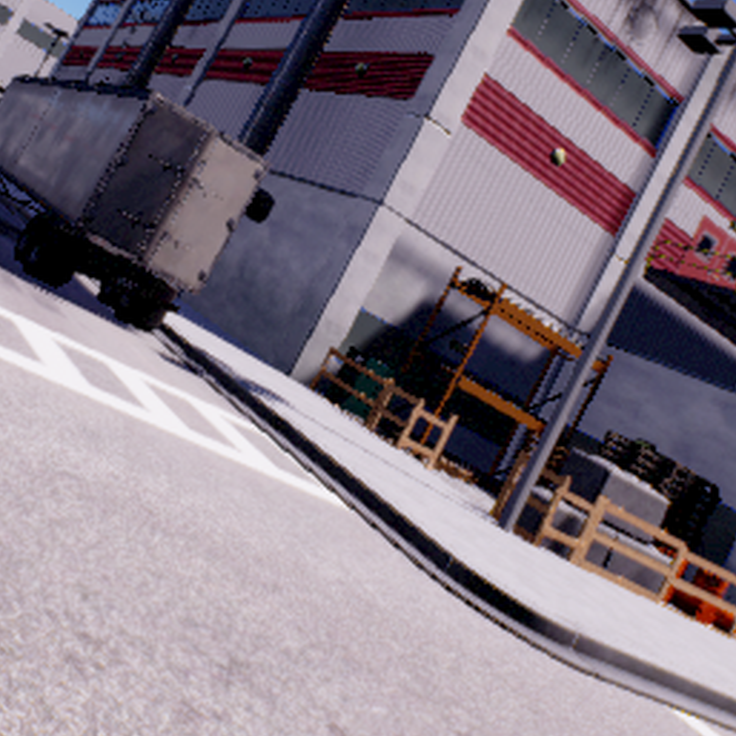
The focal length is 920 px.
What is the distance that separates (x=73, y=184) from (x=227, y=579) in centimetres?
1184

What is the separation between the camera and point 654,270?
2884 cm

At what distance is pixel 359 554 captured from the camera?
395 inches

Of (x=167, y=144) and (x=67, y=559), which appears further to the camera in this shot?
(x=167, y=144)

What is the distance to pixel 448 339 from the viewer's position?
1011 inches

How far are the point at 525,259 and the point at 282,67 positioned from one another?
29.5 feet

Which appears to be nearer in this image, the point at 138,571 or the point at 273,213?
the point at 138,571

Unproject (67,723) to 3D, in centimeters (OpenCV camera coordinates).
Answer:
(-123, 138, 396)

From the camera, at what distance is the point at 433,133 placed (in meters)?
23.1

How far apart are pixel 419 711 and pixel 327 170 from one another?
2069cm

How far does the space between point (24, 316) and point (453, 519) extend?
6.92 meters

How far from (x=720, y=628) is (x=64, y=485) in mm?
17832

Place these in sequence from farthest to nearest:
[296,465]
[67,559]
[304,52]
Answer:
[304,52] → [296,465] → [67,559]

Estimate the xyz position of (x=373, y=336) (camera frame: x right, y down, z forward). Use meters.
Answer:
(0.08, -0.98, 24.48)

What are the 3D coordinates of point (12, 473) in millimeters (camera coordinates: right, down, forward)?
(-2397, 679, 6218)

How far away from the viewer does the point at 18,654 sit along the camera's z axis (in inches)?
165

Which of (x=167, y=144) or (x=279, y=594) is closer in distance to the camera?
(x=279, y=594)

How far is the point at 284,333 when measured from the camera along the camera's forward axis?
24190 mm

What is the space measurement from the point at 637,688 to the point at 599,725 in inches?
98.0

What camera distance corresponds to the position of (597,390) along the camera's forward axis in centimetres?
2686

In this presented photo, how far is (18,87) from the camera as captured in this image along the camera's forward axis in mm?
25839

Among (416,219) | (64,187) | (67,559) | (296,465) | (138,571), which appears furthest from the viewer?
(416,219)

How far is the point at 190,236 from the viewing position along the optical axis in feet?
53.9
